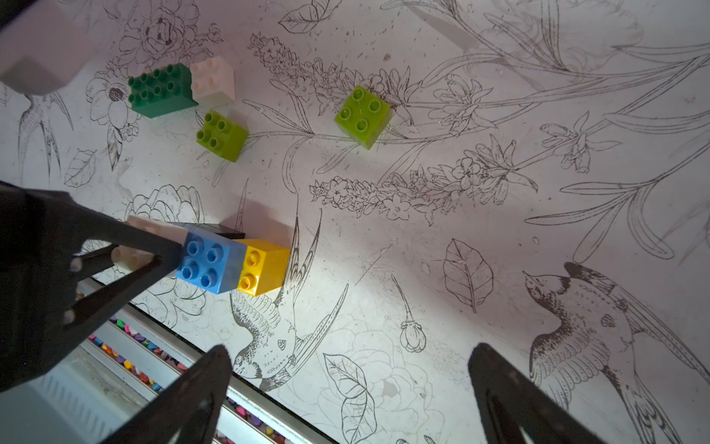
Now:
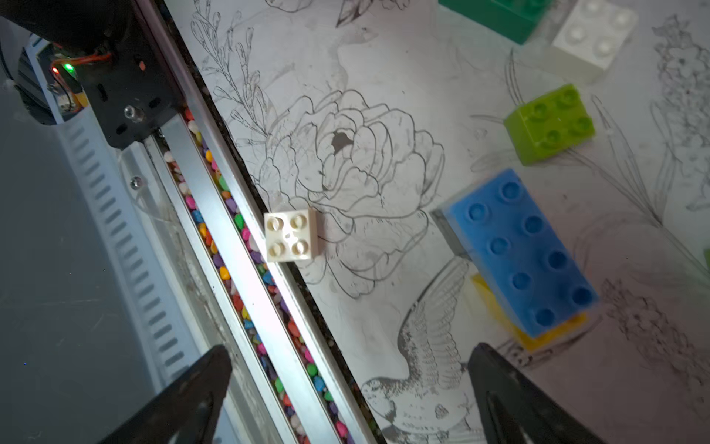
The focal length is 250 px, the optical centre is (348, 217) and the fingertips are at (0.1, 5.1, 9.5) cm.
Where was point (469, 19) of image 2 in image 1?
[167, 113]
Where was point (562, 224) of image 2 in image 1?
[271, 176]
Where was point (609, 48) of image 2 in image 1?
[216, 81]
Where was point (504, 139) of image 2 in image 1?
[217, 157]
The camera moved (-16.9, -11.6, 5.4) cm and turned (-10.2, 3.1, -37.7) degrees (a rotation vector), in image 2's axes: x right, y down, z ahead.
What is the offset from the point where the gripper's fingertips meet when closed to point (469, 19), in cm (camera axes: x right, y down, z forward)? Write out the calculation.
Match in image 1: (167, 113)
Lens distortion: small
With the camera's turn undone = (167, 113) rotated by (10.2, -3.1, 37.7) degrees = (256, -61)
Shift in x = 256 − 469 = -213 px
Pixels from centre = 256 − 348 = -92 px
Depth = (focal length × move right − pixels from centre × move ahead) / shift = (250 × (-16.9) − (-92) × 5.4) / (-213) = (-4225 − (-496.8)) / (-213) = -3728.2 / (-213) = 17.5 cm
Right of the camera ≈ 8.5 cm
Down from the camera ≈ -13.0 cm
Offset = (right, down, depth) − fingertips = (8.5, -13.0, 17.5) − (0.1, 5.1, 9.5) = (8.4, -18.1, 8.0) cm
Would closing now pinch that exact spot? no
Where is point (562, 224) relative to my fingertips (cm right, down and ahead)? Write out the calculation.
Match in image 1: (271, 176)
Lens distortion: small
With the camera's turn undone = (271, 176) rotated by (10.2, -3.1, 37.7) degrees = (311, 83)
Shift in x = 311 − 562 = -251 px
Pixels from centre = 311 − 348 = -37 px
Depth = (focal length × move right − pixels from centre × move ahead) / shift = (250 × (-16.9) − (-37) × 5.4) / (-251) = (-4225 − (-199.8)) / (-251) = -4025.2 / (-251) = 16.0 cm
Right of the camera = (x − centre x) × depth / focal length = (562 − 348) × 16.0 / 250 = 13.7 cm
Down from the camera = (y − centre y) × depth / focal length = (224 − 217) × 16.0 / 250 = 0.4 cm
Offset = (right, down, depth) − fingertips = (13.7, 0.4, 16.0) − (0.1, 5.1, 9.5) = (13.6, -4.7, 6.5) cm
Would closing now pinch that exact spot? no
